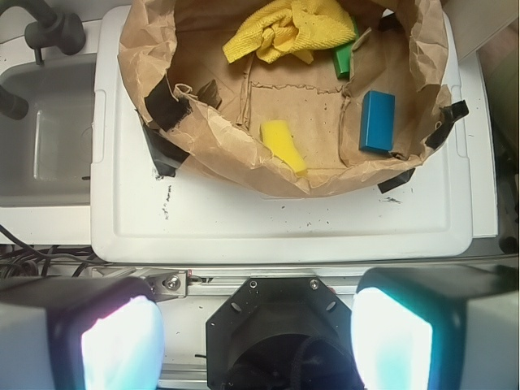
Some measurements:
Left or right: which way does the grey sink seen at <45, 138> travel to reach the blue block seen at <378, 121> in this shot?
right

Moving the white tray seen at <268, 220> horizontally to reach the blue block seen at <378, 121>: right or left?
right

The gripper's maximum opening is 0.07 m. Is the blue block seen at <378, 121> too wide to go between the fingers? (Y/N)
N

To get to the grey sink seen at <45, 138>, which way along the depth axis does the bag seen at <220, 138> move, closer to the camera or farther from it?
farther

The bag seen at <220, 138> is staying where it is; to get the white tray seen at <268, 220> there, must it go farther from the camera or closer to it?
closer

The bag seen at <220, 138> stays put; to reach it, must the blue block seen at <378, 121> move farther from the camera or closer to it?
closer

